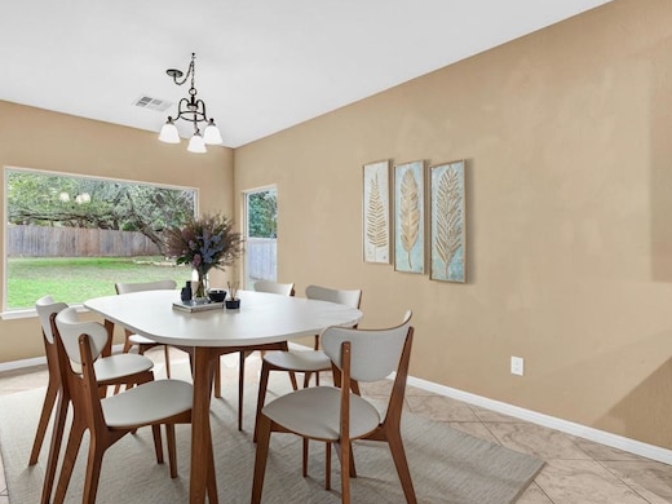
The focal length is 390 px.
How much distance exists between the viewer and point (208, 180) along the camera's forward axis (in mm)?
4948

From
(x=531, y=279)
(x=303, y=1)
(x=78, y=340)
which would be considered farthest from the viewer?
(x=531, y=279)

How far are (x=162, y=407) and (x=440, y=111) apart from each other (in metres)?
2.78

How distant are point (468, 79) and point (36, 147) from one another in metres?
3.91

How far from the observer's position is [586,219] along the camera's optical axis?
2.48 meters

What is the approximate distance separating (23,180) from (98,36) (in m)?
1.99

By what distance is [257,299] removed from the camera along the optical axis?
2.47m

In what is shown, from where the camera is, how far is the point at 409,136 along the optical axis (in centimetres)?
333

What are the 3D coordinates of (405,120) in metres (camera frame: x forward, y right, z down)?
(3.36, 0.57, -1.10)

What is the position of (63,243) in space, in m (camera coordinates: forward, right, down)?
(3.91, -2.85, -0.09)

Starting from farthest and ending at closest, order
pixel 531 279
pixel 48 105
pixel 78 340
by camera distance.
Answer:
pixel 48 105 → pixel 531 279 → pixel 78 340

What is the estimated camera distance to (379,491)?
6.11 ft

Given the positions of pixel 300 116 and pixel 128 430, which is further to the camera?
pixel 300 116

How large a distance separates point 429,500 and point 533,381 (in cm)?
125

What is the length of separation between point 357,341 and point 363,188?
245 centimetres

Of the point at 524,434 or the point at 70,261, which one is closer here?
the point at 524,434

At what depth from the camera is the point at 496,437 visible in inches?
97.3

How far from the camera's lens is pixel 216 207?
5.02m

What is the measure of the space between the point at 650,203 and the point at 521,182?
0.68 meters

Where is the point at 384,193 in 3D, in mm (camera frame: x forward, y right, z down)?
(3487, 413, -514)

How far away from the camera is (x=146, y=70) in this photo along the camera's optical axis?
293 cm

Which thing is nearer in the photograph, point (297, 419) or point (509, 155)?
point (297, 419)

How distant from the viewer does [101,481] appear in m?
1.84
